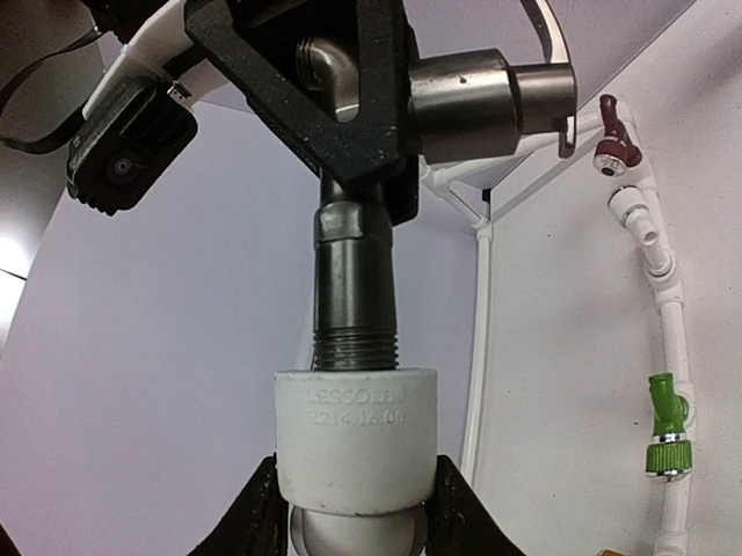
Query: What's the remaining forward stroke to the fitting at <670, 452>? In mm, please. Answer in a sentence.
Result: For the fingertips to be even with the fitting at <670, 452>, the arm must advance 66 mm.
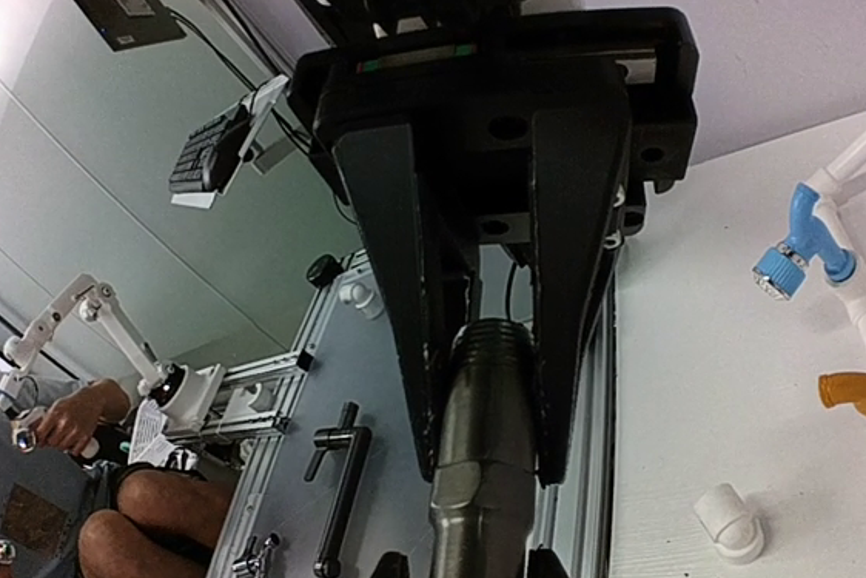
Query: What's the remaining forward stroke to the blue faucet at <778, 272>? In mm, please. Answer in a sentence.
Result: For the fingertips to be even with the blue faucet at <778, 272>, the arm must advance 261 mm.
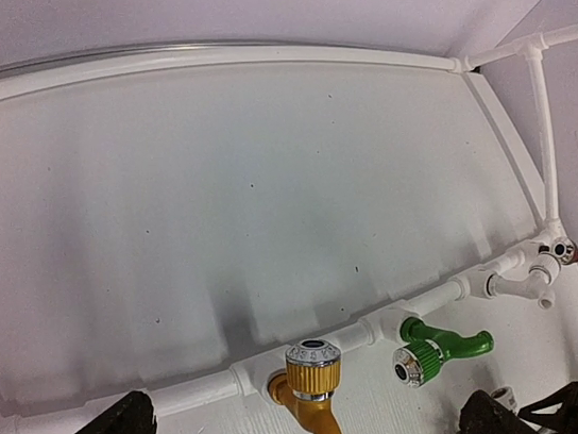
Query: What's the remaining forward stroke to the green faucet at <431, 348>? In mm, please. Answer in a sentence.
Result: For the fingertips to be even with the green faucet at <431, 348>, the arm must advance 152 mm.
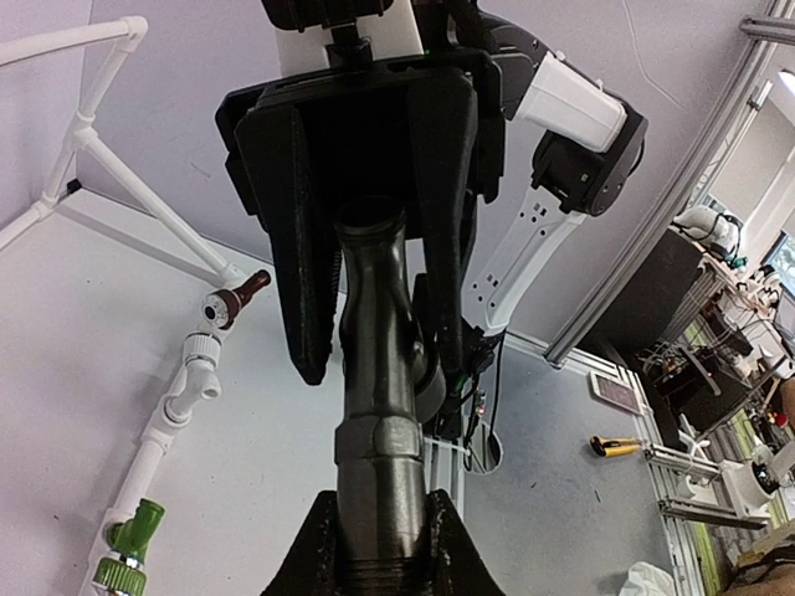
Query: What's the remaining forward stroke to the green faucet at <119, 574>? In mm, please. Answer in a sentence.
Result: For the fingertips to be even with the green faucet at <119, 574>, the arm must advance 39 mm.
